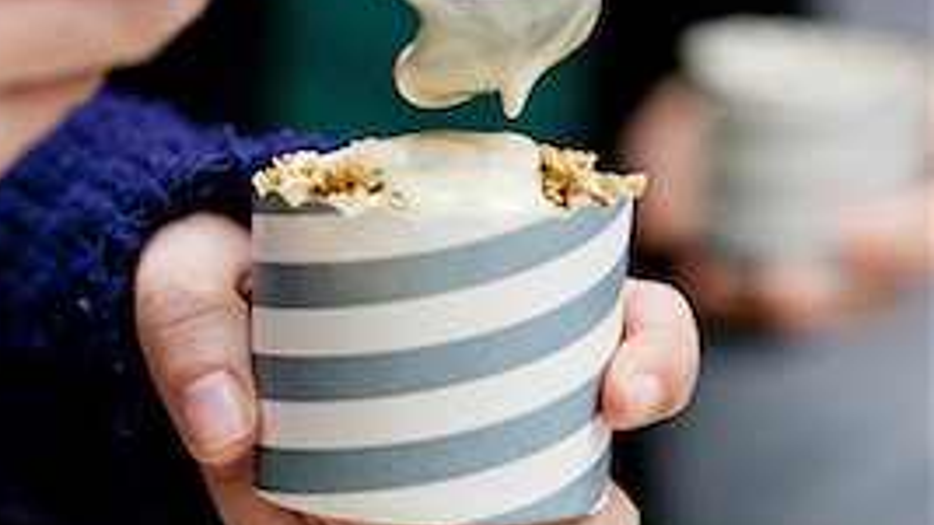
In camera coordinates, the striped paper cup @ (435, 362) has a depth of 912 millimetres.
